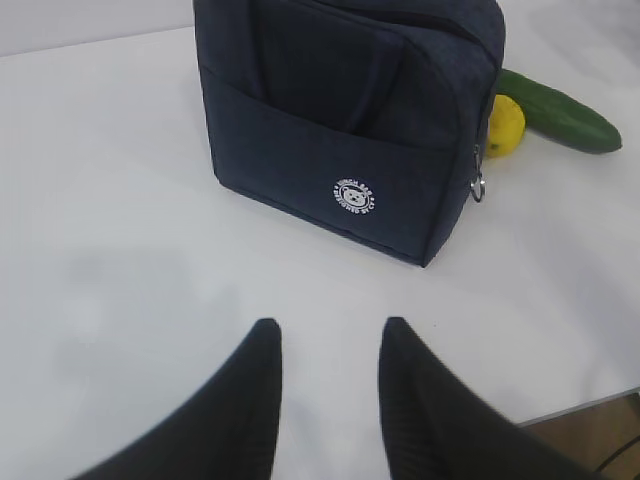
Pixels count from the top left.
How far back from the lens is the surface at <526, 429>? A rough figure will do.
The depth is 349 mm.
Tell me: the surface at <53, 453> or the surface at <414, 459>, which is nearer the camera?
The closer one is the surface at <414, 459>.
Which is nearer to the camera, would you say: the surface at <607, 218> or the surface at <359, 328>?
The surface at <359, 328> is closer.
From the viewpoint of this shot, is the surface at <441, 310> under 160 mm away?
no
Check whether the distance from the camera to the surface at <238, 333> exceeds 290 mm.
yes
